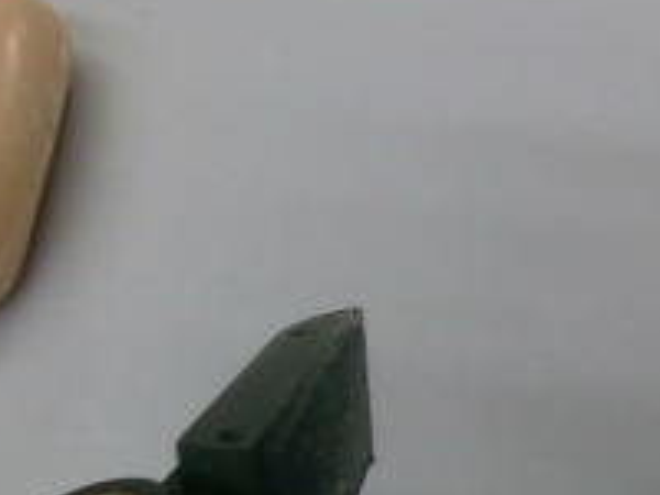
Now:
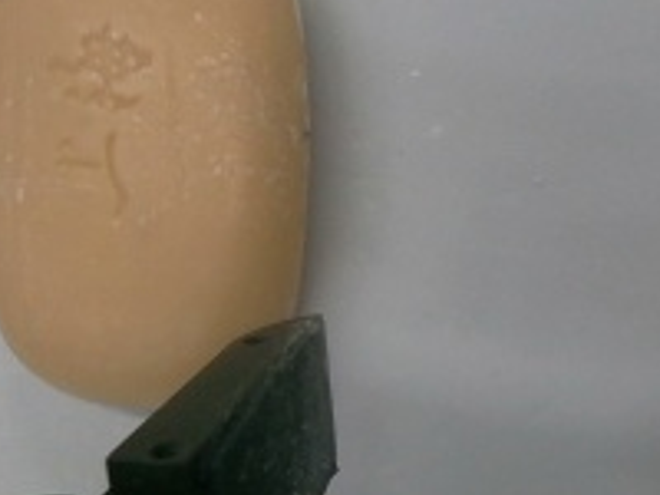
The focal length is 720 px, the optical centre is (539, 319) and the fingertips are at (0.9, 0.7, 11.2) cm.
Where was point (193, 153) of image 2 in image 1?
out of view
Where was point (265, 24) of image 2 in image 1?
[25, 46]
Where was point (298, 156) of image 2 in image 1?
[38, 135]
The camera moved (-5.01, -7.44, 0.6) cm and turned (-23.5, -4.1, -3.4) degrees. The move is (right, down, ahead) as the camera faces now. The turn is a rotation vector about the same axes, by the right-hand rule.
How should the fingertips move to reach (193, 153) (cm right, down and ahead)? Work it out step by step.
In image 1: out of view, so can't triangulate
Estimated depth ≈ 11.2 cm
Right of the camera = (x - centre x) * depth / focal length = (193 - 539) * 11.2 / 720 = -5.4 cm
Down from the camera = (y - centre y) * depth / focal length = (153 - 319) * 11.2 / 720 = -2.6 cm
From the fingertips = (right, down, depth) - fingertips = (-5.4, -2.6, 11.2) - (0.9, 0.7, 11.2) = (-6.3, -3.3, 0.0) cm
Is that point where the fingertips would close? no
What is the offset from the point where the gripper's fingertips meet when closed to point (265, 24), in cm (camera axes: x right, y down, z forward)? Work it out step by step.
In image 1: (25, 46)
Lens distortion: small
Corrected for the turn = (25, 46) rotated by (23.5, 4.1, 3.4) degrees = (-10, -393)
Parallax in y = -393 - 24 = -417 px
Pixels from centre = -393 - 319 = -712 px
Depth = (focal length * move down - pixels from centre * move ahead) / parallax = (720 * (-7.44) - (-712) * 0.6) / (-417) = (-5356.8 - (-427.2)) / (-417) = -4929.6 / (-417) = 11.8 cm
Right of the camera = (x - centre x) * depth / focal length = (265 - 539) * 11.8 / 720 = -4.5 cm
Down from the camera = (y - centre y) * depth / focal length = (24 - 319) * 11.8 / 720 = -4.8 cm
From the fingertips = (right, down, depth) - fingertips = (-4.5, -4.8, 11.8) - (0.9, 0.7, 11.2) = (-5.4, -5.5, 0.6) cm
Is that point where the fingertips would close? no
